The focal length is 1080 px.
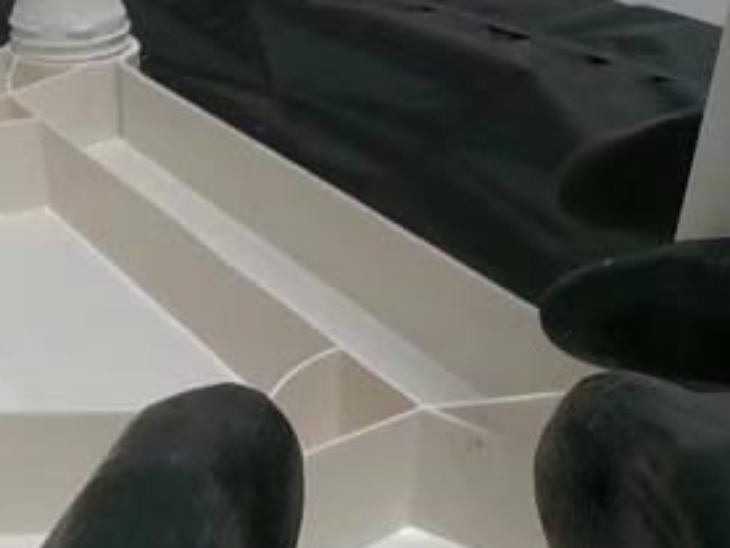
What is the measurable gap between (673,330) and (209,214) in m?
0.187

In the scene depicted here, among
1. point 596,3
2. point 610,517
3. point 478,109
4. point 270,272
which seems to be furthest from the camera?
point 596,3

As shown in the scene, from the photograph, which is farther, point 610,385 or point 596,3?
point 596,3

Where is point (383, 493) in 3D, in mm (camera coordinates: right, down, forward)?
(4, 44, 212)

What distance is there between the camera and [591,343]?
0.207m

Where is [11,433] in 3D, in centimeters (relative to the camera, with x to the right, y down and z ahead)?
(-7.4, 3.3, 22.0)

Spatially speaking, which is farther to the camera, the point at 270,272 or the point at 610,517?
the point at 270,272

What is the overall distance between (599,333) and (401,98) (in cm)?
27.2

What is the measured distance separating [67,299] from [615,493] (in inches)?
9.52

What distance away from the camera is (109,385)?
26.1 cm

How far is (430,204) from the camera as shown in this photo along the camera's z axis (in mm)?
371

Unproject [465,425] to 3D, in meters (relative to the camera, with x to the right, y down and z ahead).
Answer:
(0.020, 0.030, 0.212)

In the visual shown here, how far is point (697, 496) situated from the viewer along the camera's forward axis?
0.231ft

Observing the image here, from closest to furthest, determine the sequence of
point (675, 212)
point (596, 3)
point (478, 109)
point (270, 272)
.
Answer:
point (675, 212) → point (270, 272) → point (478, 109) → point (596, 3)

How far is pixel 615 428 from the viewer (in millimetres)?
84

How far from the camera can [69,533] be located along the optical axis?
0.068 m

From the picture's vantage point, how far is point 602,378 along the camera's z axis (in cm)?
9.4

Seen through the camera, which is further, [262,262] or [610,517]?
[262,262]

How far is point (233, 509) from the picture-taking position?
0.077 m

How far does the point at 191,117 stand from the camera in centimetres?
35.7

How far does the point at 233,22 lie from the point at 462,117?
0.500 feet

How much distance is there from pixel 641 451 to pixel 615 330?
0.414 ft

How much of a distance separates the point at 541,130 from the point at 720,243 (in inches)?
9.67
